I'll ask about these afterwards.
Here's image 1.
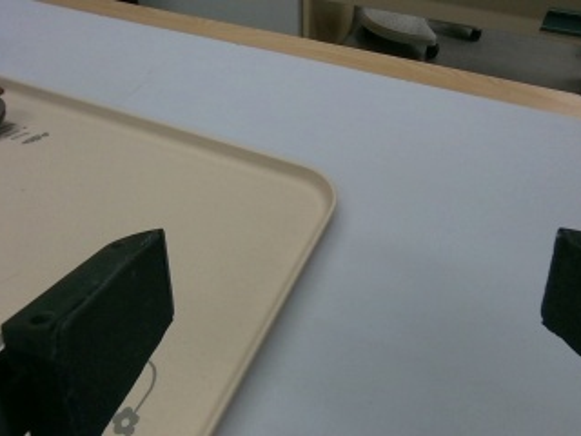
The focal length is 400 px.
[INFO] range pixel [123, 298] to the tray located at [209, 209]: 20 cm
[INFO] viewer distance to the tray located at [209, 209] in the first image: 27 cm
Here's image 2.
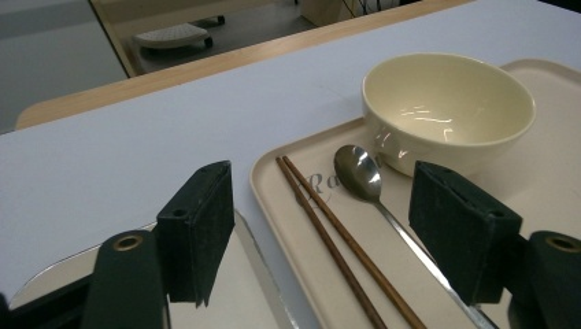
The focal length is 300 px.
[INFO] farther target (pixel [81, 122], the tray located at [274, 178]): pixel [81, 122]
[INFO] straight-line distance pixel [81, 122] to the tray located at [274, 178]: 24 cm
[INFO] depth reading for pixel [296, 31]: 183 cm
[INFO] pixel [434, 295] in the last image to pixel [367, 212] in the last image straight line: 7 cm
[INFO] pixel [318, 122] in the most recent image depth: 31 cm
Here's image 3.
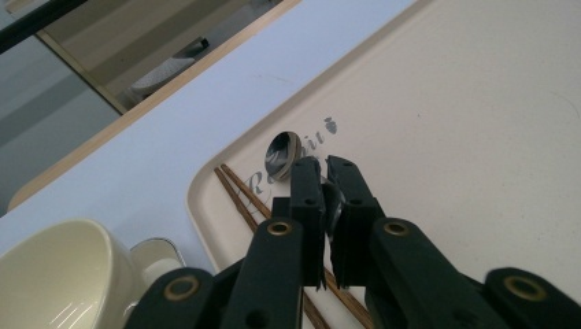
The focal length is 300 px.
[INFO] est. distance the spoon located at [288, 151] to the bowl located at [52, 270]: 16 cm
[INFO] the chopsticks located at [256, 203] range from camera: 20 cm
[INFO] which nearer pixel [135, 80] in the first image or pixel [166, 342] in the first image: pixel [166, 342] in the first image
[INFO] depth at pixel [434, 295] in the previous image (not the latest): 18 cm
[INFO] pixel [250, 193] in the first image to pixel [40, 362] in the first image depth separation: 22 cm
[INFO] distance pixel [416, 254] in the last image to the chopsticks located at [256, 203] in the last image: 15 cm
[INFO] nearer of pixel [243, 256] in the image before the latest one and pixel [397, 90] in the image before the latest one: pixel [243, 256] in the image before the latest one
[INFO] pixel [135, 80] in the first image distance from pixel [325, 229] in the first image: 26 cm
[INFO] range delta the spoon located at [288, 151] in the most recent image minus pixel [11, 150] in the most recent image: -93 cm
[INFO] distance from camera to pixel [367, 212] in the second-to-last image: 23 cm
